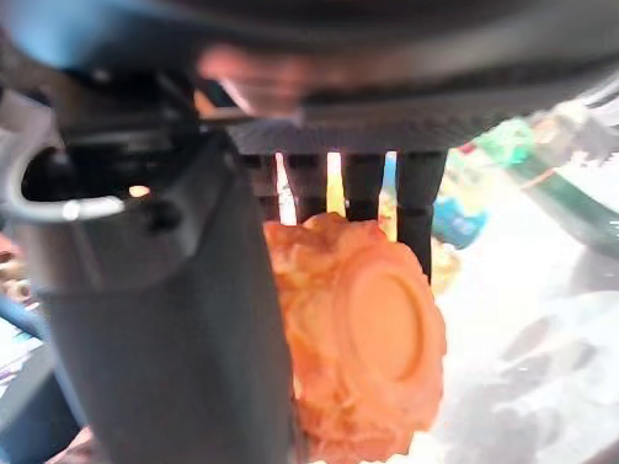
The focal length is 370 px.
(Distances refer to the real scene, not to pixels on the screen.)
The spot at (x=426, y=360) is how far from the spot at (x=454, y=136)? No need to be exact.
65 millimetres.
Estimate the distance between the camera and the spot at (x=390, y=453). No need to be exact.
97 millimetres.
What's the 3D distance the spot at (x=356, y=443) to the spot at (x=358, y=398)? No need to be exact.
13 millimetres.
Is the spot at (x=426, y=360) less than 250 millimetres away from where the picture was taken? Reply YES or NO.
YES.
